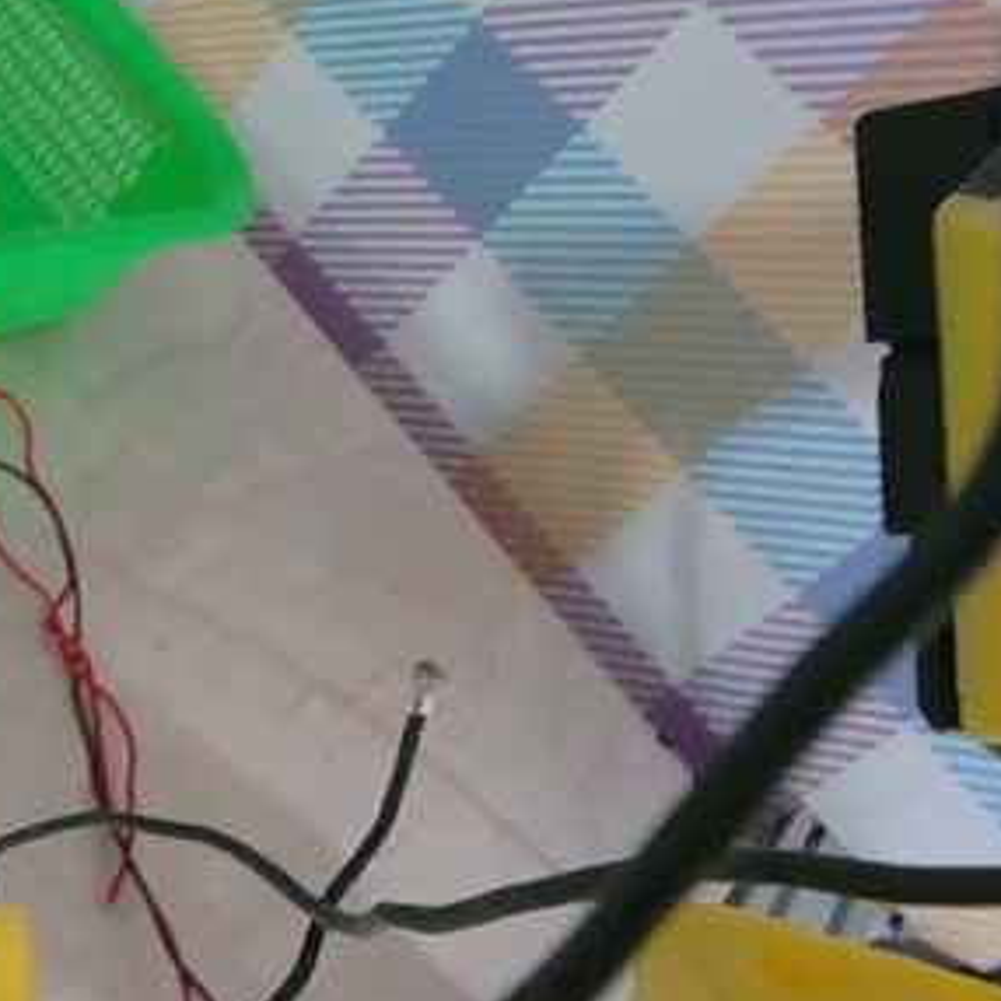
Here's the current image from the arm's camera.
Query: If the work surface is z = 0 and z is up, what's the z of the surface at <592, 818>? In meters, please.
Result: 0.000
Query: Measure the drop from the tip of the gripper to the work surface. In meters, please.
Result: 0.270
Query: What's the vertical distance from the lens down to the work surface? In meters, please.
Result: 0.338
